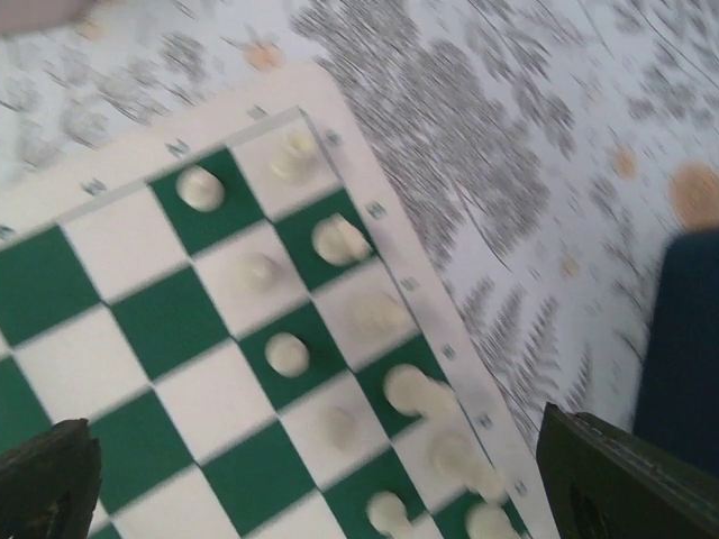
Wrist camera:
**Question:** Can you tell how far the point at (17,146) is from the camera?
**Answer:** 17.7 cm.

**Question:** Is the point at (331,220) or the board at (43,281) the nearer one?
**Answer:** The board at (43,281).

